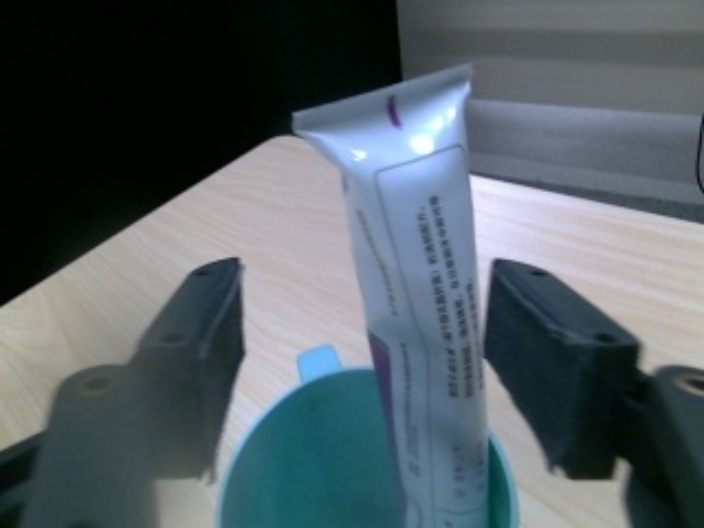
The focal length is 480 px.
| the mug near (251, 485) farther than the tube near (416, 287) by | 73mm |
| deeper object, the surface at (249, 507) vs the surface at (647, 357) | The surface at (647, 357) |
| depth separation the surface at (366, 280) to the surface at (150, 188) | 750mm |
| distance from camera to the surface at (254, 183) | 511mm |
| the surface at (168, 381) range from camera | 68mm |
| dist the tube near (416, 287) to the surface at (254, 183) | 454mm |
| the surface at (535, 322) depth estimate | 80mm |
